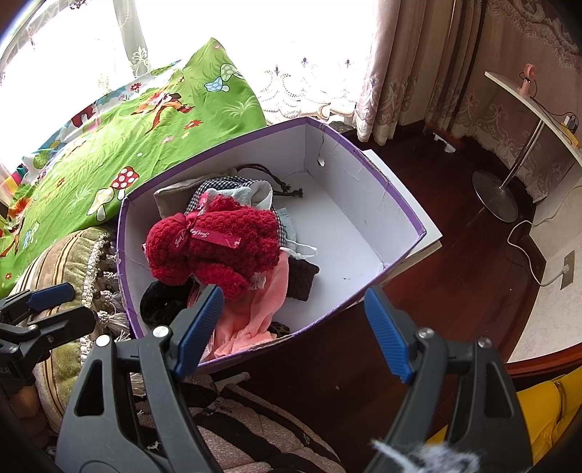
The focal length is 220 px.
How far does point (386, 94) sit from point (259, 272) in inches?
40.27

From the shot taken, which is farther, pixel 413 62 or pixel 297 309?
pixel 413 62

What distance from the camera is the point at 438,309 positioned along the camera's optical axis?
76.8 cm

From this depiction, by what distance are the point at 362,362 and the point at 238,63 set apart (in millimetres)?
1239

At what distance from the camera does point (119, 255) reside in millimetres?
196

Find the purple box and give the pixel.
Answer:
(367, 156)

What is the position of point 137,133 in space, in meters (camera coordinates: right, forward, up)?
(-0.327, 0.353, 0.194)

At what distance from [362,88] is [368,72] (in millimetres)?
116

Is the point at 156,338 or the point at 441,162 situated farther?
the point at 441,162

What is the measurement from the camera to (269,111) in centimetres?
96.0

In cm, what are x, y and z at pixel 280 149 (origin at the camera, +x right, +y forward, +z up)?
(-2.1, 34.2, 12.2)

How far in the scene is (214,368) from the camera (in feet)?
0.536

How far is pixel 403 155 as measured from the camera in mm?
1245

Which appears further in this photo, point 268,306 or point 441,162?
point 441,162

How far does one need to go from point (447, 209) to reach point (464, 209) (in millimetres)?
136

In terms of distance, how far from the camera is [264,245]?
0.643 ft

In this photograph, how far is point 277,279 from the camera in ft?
0.764

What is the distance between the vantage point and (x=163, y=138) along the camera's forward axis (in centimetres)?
32.2
